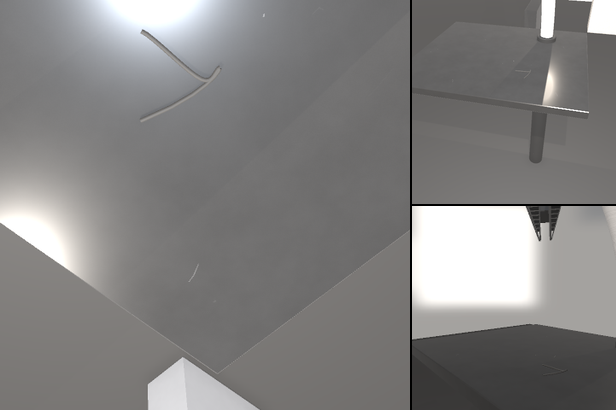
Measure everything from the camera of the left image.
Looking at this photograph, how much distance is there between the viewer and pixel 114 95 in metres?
0.364

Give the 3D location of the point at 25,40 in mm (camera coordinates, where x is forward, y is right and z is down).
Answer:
(340, -118, -108)

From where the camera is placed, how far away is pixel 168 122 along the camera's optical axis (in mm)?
378

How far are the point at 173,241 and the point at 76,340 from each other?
1305mm

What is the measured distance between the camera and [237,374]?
1.750 meters

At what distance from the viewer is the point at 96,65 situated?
1.157ft

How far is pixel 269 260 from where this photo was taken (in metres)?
0.446

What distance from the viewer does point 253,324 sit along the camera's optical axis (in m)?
0.480

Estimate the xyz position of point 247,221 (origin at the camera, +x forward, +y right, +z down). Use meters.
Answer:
(0.425, 0.034, 0.013)

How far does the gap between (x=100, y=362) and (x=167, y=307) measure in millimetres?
1311

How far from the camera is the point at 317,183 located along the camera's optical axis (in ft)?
1.360

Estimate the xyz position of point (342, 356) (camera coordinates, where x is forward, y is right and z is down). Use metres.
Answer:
(1.754, 0.448, 0.497)

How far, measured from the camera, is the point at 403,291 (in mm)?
1642

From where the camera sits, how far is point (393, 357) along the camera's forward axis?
1.777m
